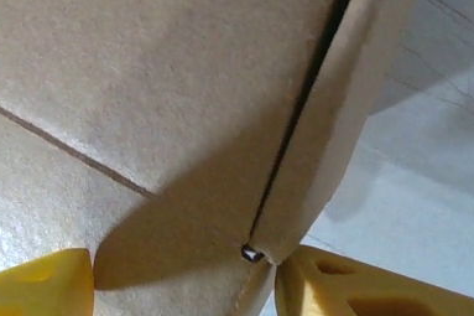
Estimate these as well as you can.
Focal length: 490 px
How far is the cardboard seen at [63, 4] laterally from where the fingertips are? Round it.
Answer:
That's 0.02 m to the left.
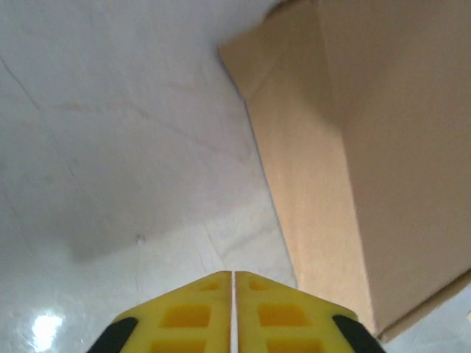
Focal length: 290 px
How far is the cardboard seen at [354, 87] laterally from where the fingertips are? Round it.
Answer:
That's 0.05 m to the right.
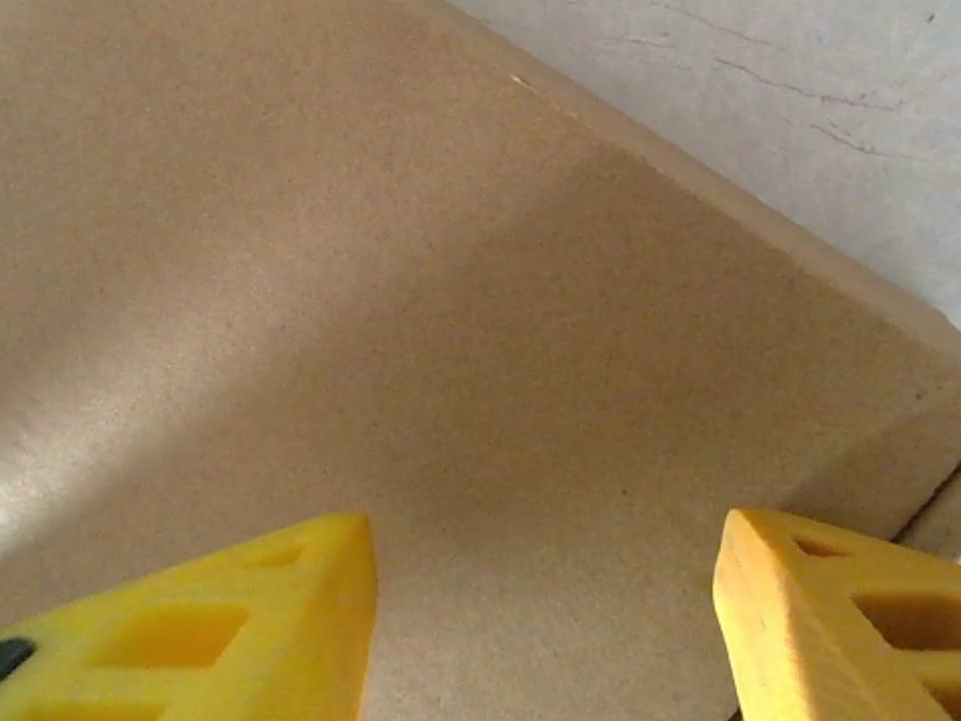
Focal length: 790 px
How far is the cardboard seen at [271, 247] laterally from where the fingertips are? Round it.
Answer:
That's 0.04 m to the left.
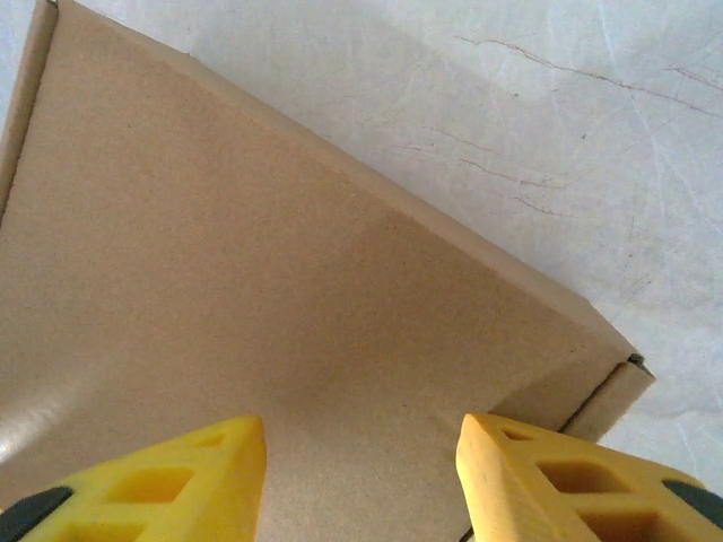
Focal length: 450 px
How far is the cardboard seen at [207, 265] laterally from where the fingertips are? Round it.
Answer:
That's 0.04 m to the left.
